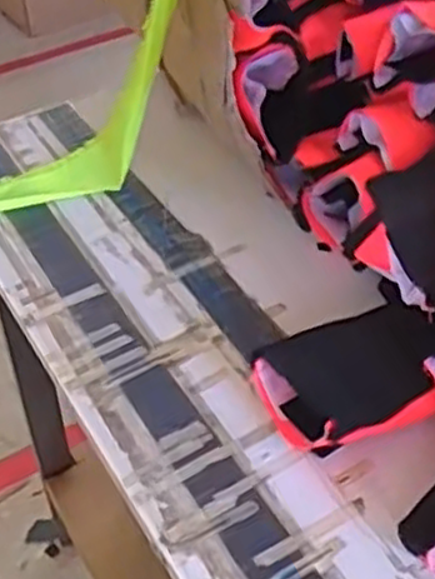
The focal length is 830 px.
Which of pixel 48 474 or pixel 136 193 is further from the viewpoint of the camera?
pixel 48 474

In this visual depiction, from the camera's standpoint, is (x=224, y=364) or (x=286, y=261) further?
(x=286, y=261)

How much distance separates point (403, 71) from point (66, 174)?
346mm

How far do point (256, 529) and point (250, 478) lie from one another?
37 millimetres

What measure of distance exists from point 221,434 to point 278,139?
0.256 metres

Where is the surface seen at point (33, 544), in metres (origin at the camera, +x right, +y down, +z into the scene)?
(-0.291, 0.398, 1.370)

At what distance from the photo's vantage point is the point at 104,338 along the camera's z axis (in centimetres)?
68.0

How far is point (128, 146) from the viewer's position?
78.5cm

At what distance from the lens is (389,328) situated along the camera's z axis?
613mm

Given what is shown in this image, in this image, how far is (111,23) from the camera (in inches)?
103.49

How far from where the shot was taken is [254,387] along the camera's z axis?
61.4cm

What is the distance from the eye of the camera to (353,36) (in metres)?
0.694

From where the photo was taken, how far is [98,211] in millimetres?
796

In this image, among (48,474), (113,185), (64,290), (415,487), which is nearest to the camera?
(415,487)

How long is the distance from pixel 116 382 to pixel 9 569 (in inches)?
32.58

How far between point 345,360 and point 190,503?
148 mm

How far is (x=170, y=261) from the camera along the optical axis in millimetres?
740

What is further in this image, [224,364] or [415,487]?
[224,364]

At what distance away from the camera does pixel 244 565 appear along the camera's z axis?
0.542 meters

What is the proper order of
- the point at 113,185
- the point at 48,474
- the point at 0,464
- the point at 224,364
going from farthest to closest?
the point at 0,464 → the point at 48,474 → the point at 113,185 → the point at 224,364

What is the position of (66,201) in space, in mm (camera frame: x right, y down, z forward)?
(-146, -85, 805)

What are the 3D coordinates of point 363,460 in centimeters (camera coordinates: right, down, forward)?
(10.0, 11.6, 58.5)

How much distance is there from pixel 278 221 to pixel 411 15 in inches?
8.71
